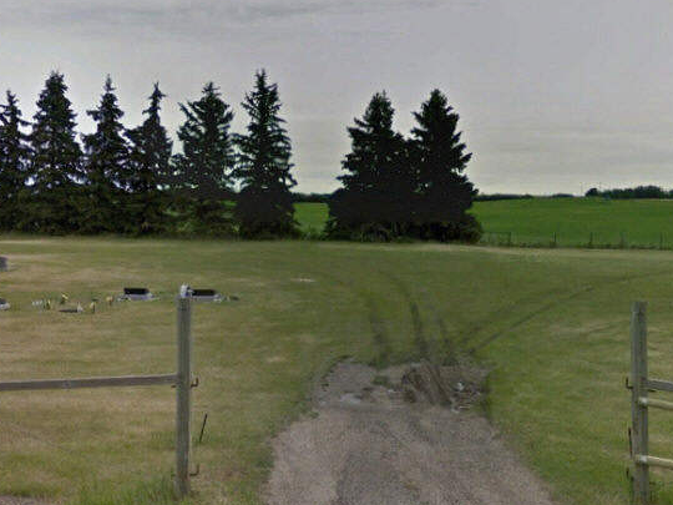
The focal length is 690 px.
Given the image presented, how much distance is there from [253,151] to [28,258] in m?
29.6

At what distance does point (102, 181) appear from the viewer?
62.7 m

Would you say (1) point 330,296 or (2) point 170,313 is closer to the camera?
(2) point 170,313

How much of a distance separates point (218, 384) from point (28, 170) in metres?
59.6

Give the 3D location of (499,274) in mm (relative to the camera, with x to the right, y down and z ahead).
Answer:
(7073, 978, 29662)

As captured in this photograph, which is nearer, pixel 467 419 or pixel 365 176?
pixel 467 419

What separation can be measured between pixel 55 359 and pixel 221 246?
37828 mm

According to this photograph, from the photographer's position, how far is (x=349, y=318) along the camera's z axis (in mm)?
19204

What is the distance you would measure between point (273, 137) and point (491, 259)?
1205 inches

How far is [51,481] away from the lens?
7.28 metres

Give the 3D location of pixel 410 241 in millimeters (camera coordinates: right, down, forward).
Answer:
(6336, -937, 58327)

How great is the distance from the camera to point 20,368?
514 inches

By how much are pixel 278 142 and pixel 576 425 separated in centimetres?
5515

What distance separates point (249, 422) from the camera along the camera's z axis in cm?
960

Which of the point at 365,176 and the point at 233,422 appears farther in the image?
the point at 365,176

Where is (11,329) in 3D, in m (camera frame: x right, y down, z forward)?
(-8.00, 1.92, 17.33)

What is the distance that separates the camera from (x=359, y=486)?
7041mm

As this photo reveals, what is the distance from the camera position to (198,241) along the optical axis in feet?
189

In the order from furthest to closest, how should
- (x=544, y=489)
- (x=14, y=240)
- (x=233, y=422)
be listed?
1. (x=14, y=240)
2. (x=233, y=422)
3. (x=544, y=489)

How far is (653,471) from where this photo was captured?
7578 mm

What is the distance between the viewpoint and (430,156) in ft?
199

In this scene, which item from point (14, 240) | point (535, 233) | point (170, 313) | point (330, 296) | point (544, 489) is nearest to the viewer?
point (544, 489)

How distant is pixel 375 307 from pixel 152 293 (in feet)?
25.2
